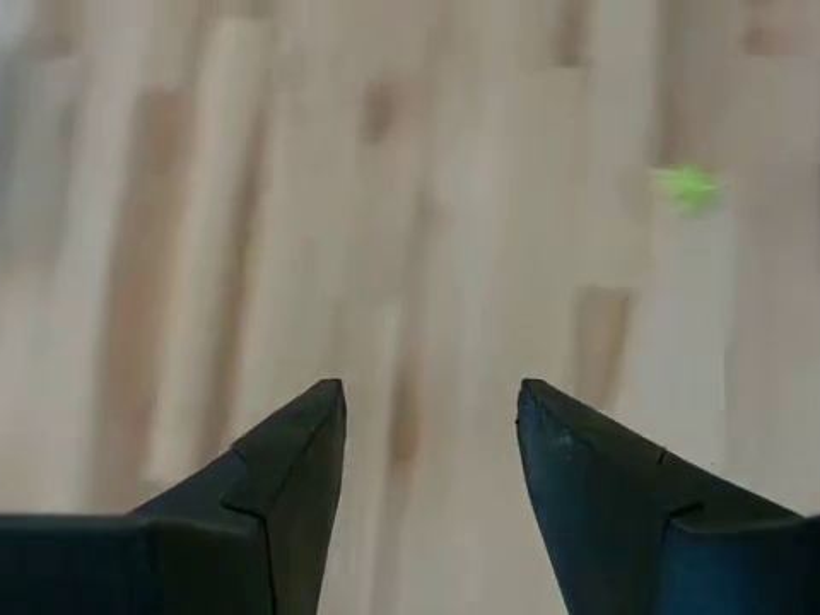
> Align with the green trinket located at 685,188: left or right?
Right.
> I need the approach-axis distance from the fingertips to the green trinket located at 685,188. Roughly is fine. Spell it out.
Eight inches.
